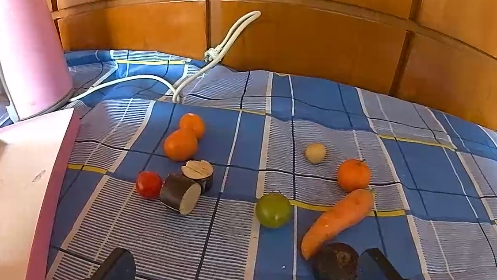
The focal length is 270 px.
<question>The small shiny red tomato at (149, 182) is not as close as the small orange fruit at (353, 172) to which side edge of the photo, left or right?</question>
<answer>Right.</answer>
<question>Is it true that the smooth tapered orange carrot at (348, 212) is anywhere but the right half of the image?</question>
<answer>No.</answer>
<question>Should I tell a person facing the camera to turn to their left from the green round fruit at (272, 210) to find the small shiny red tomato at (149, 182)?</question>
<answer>No.</answer>
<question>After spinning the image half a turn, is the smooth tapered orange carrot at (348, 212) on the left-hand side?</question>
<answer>Yes.</answer>
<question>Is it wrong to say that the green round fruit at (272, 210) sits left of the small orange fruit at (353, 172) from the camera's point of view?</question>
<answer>No.</answer>
